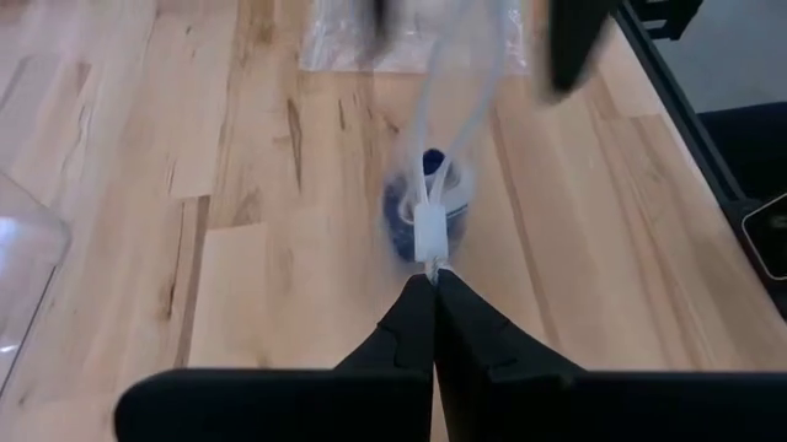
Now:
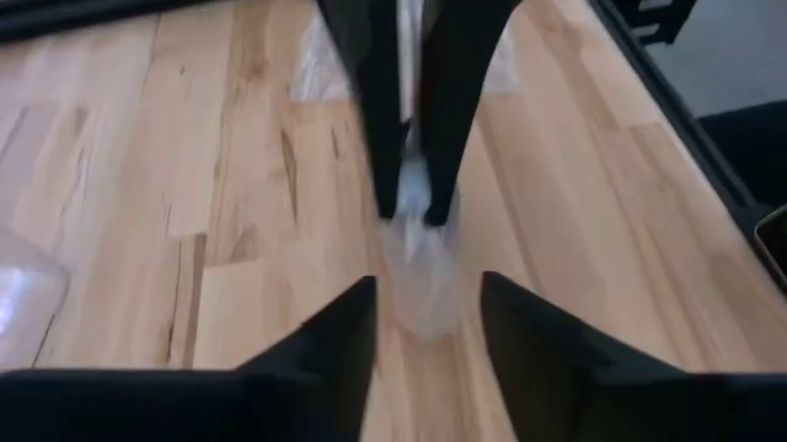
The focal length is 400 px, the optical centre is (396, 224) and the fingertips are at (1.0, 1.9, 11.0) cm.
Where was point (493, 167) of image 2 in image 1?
[497, 150]
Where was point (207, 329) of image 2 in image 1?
[207, 290]
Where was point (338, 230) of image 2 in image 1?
[341, 198]
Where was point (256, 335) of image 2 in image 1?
[256, 298]
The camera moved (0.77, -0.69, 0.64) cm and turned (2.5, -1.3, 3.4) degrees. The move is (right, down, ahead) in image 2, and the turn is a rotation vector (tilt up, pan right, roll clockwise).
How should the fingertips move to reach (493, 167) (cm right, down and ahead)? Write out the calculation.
In image 1: (497, 150)
Lens distortion: small
Without the rotation = (497, 150) rotated by (-2.5, 1.3, -3.4) degrees = (502, 161)
Parallax in x = 502 - 493 = 9 px, too small to triangulate
Depth ≈ 30.3 cm
Right of the camera = (x - centre x) · depth / focal length = (493 - 396) · 30.3 / 400 = 7.3 cm
Down from the camera = (y - centre y) · depth / focal length = (167 - 224) · 30.3 / 400 = -4.3 cm
Offset = (right, down, depth) - fingertips = (7.3, -4.3, 30.3) - (1.0, 1.9, 11.0) = (6.3, -6.2, 19.3) cm
Is that point where the fingertips would close? no
